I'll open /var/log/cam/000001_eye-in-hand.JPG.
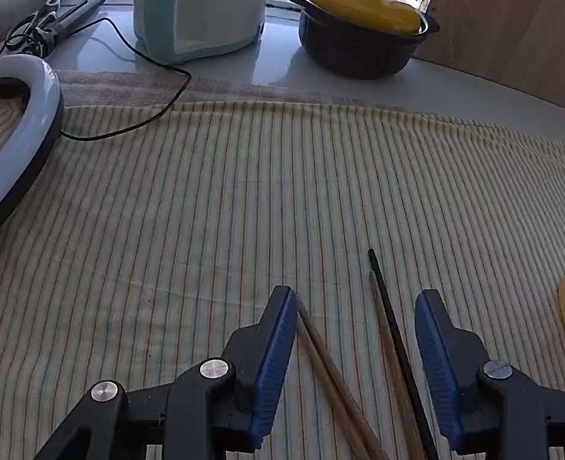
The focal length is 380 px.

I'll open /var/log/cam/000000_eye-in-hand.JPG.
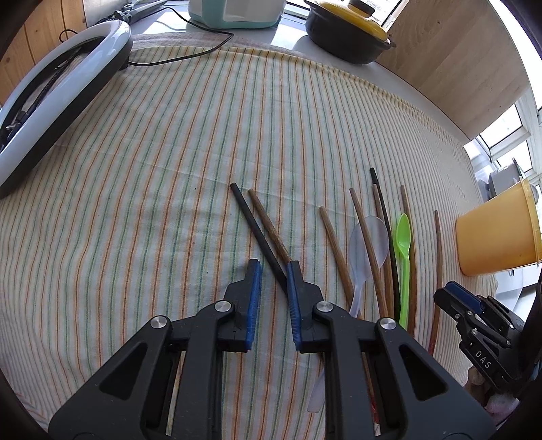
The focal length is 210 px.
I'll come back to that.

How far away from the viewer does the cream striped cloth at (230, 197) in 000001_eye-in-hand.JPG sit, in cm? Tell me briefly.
28.4 centimeters.
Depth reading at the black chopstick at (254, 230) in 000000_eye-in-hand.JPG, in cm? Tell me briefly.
Approximately 13.2 centimeters.
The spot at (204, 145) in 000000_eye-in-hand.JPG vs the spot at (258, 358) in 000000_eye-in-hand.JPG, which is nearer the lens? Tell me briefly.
Going with the spot at (258, 358) in 000000_eye-in-hand.JPG.
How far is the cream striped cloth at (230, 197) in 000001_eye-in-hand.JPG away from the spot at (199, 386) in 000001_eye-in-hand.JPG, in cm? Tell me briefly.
Close to 21.7 centimeters.
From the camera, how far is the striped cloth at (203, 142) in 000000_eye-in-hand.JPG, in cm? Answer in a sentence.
Its depth is about 14.3 centimeters.
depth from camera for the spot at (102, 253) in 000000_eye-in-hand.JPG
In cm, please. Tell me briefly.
About 9.8 centimeters.
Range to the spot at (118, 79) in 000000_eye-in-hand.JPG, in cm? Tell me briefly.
Roughly 13.7 centimeters.
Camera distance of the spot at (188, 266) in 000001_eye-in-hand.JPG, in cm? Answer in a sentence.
The camera is 24.6 centimeters from the spot at (188, 266) in 000001_eye-in-hand.JPG.
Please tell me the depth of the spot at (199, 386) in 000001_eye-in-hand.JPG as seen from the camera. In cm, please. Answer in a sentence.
It's roughly 7.6 centimeters from the lens.
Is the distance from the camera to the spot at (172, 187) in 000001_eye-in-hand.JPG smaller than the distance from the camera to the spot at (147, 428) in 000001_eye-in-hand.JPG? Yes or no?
No
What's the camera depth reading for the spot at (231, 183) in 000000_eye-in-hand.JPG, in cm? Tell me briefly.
Roughly 13.9 centimeters from the viewpoint.
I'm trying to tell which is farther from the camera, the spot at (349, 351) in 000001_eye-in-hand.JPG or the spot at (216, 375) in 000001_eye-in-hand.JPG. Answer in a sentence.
That's the spot at (349, 351) in 000001_eye-in-hand.JPG.
